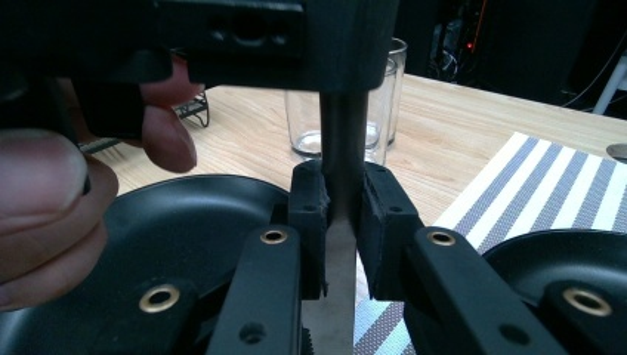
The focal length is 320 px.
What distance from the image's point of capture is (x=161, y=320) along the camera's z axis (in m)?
0.063

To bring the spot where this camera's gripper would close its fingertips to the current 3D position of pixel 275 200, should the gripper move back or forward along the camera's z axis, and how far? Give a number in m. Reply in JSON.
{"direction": "forward", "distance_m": 0.141}

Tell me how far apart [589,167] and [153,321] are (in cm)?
39.2

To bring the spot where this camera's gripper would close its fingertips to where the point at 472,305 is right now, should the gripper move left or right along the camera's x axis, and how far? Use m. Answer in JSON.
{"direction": "right", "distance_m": 0.023}

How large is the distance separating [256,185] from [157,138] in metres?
0.188

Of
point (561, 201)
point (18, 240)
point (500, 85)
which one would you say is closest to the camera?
point (18, 240)

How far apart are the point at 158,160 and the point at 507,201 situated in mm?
291

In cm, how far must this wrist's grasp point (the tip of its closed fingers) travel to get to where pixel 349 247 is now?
2.1

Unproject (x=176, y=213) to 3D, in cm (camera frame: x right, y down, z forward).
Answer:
(-11.2, 3.0, 26.5)

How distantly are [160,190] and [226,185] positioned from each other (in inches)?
2.20

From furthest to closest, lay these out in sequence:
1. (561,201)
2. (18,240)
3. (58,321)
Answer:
(561,201) > (58,321) > (18,240)

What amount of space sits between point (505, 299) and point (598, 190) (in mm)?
307

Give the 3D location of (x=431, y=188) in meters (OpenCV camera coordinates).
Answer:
(0.112, 0.010, 0.302)

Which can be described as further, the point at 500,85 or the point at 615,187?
the point at 500,85

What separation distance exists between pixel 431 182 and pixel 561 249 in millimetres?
119

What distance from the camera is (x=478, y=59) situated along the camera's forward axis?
1.806 metres

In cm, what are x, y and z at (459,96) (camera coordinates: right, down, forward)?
(21.3, -11.7, 46.4)

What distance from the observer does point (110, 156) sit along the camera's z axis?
15.40 inches

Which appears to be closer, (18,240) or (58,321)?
(18,240)

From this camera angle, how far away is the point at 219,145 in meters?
0.394

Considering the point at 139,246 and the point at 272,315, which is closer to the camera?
the point at 272,315

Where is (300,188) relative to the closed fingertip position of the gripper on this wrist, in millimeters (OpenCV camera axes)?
(-13, -3, -6)

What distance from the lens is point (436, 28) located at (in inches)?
62.05

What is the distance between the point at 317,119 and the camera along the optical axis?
0.317 m

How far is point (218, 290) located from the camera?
8.0 centimetres

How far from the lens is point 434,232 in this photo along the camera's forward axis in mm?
90

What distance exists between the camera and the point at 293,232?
0.089 metres
